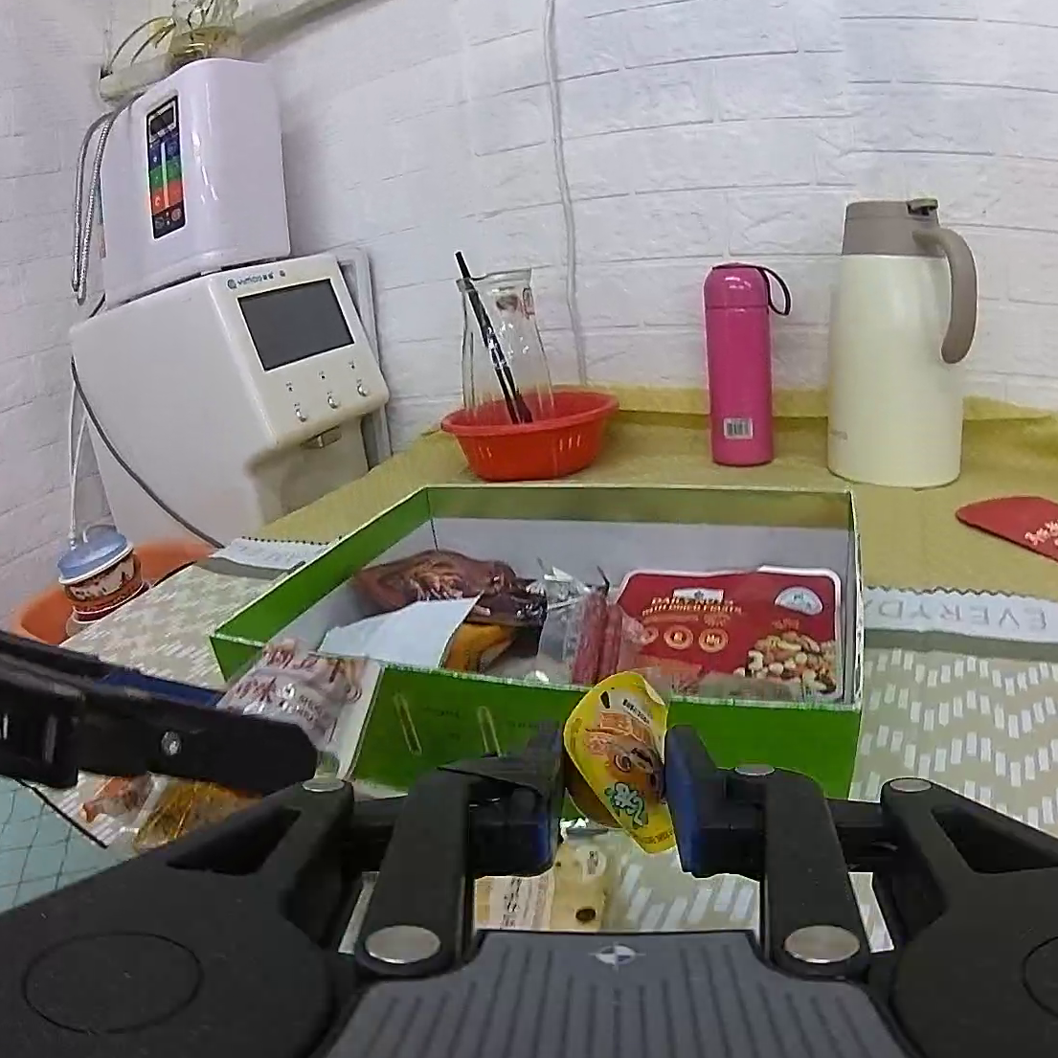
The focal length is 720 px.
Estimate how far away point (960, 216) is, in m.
0.589
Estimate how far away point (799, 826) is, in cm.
8.0
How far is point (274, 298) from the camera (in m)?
0.735
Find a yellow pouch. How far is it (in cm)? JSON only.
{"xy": [617, 728], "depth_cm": 14.9}
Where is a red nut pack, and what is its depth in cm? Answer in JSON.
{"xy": [760, 628], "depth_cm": 36.4}
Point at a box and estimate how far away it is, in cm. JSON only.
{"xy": [425, 719], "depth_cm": 26.1}
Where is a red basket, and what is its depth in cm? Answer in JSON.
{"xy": [553, 447], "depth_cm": 67.8}
